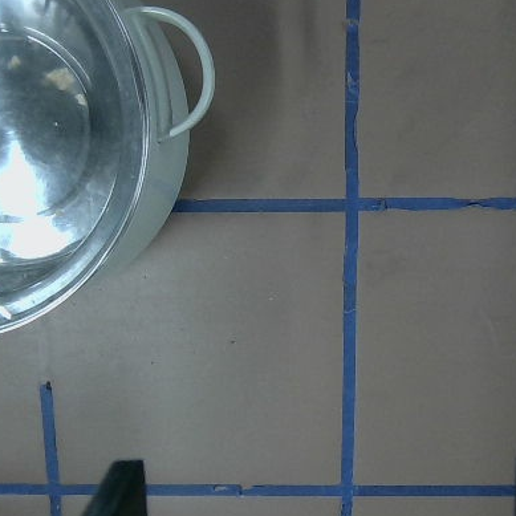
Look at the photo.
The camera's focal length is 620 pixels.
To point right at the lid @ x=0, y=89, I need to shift 19 centimeters to the left and 13 centimeters up.
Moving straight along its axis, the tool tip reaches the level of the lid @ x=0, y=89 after 24 centimeters.
